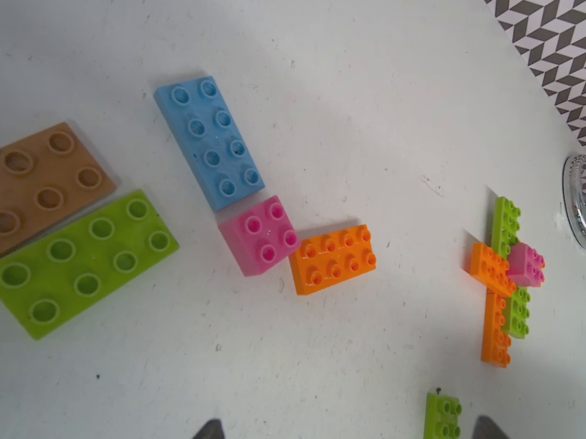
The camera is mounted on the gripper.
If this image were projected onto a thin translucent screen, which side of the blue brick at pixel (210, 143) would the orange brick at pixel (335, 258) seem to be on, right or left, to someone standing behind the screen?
left
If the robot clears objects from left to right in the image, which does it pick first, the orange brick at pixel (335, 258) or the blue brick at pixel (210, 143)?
the blue brick
